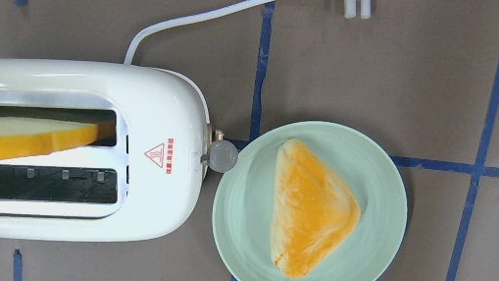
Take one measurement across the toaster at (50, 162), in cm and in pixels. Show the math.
True size ≈ 12.8 cm
Opposite edges: (48, 238), (55, 60)
Apparent size = sqrt((55 - 48)^2 + (238 - 60)^2) = 178 px
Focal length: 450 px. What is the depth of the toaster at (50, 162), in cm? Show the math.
Depth = focal length * true size / apparent size = 450 * 12.8 / 178 = 32.4 cm
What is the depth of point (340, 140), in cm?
45.9
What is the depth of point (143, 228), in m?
0.334
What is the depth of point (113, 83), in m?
0.310
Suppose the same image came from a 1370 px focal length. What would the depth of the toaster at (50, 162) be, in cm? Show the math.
Depth = focal length * true size / apparent size = 1370 * 12.8 / 178 = 98.5 cm
